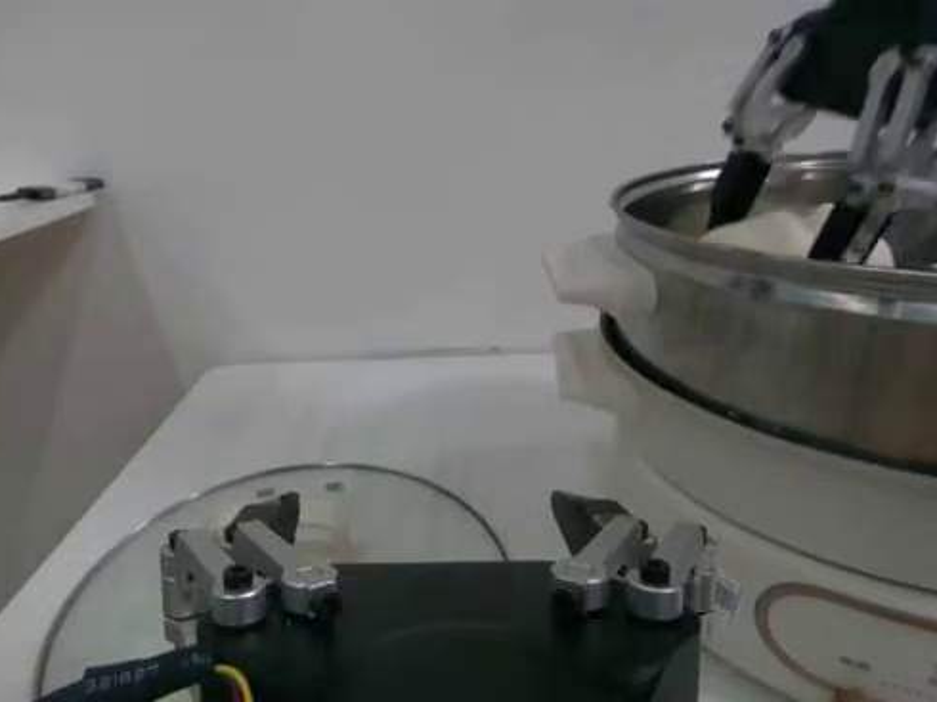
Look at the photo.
Quick check: width of the white handle at (x=599, y=278)? Measure in mm. around 42 millimetres
